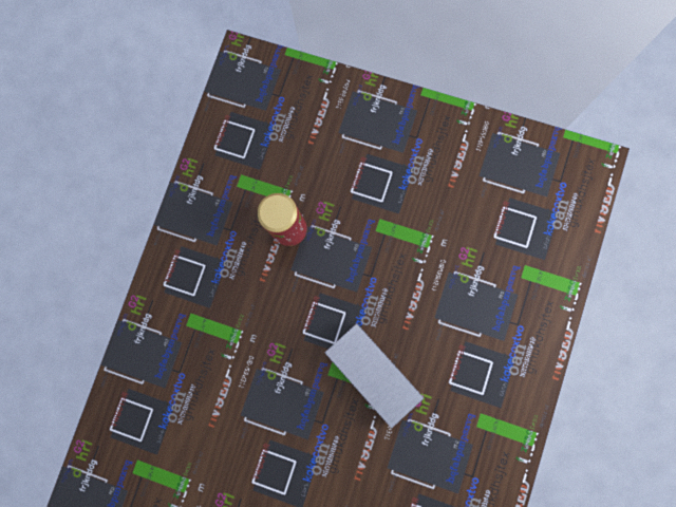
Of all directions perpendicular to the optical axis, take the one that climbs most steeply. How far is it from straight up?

82°

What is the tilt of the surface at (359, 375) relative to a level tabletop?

0°

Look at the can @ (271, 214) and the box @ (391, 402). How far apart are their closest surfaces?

15.3 centimeters

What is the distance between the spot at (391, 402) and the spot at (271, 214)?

30.9 centimeters

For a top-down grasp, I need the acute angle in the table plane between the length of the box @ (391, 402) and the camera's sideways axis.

48°

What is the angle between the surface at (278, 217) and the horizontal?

0°

